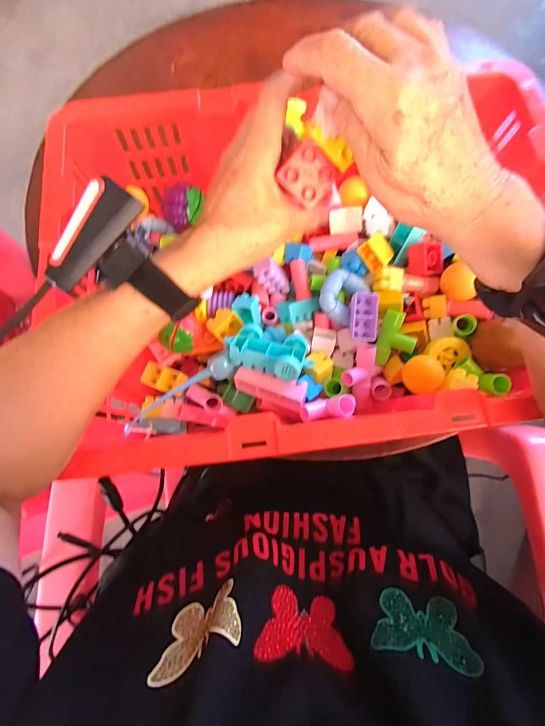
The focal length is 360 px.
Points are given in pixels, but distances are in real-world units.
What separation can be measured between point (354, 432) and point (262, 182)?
0.601 feet

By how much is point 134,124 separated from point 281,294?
22.9 centimetres

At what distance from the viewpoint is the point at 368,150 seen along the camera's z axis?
0.625ft

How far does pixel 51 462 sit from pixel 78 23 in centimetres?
171.3

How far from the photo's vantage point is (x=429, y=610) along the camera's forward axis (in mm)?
219

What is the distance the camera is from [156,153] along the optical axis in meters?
0.38

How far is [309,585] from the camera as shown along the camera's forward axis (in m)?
0.25

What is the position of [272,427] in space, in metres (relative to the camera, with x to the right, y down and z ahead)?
(0.000, 0.046, 0.262)

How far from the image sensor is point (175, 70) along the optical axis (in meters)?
0.58

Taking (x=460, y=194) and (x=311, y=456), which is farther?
(x=311, y=456)

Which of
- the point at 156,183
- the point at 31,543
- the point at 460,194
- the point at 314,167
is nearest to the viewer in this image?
the point at 460,194

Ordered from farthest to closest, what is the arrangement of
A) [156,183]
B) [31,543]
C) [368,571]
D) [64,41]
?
[64,41], [156,183], [31,543], [368,571]

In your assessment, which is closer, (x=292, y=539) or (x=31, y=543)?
(x=292, y=539)

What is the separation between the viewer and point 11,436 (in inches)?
8.05

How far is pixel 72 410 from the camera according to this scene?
22.3cm

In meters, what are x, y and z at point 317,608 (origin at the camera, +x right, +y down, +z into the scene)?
(0.029, 0.155, 0.233)

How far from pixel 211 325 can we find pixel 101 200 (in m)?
0.18

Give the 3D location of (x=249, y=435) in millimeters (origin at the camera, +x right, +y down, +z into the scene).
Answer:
(-16, 52, 261)

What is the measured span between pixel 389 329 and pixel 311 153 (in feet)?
0.67

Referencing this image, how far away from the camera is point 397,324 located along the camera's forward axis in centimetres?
36.6

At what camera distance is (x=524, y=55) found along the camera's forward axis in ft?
4.11

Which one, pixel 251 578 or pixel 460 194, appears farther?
pixel 251 578

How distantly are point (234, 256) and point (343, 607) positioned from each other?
23.7cm
